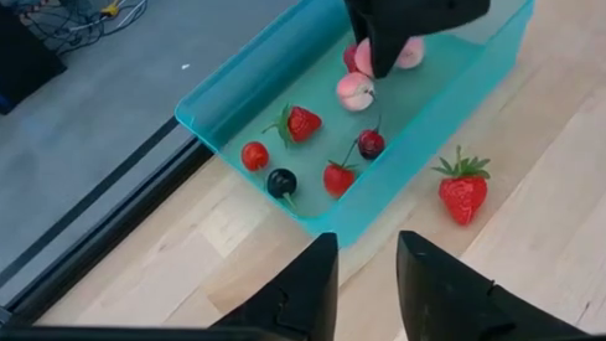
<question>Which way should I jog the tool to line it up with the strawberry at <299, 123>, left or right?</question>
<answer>Left.</answer>
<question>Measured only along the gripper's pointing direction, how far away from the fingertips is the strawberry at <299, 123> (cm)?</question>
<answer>24.8 cm.</answer>
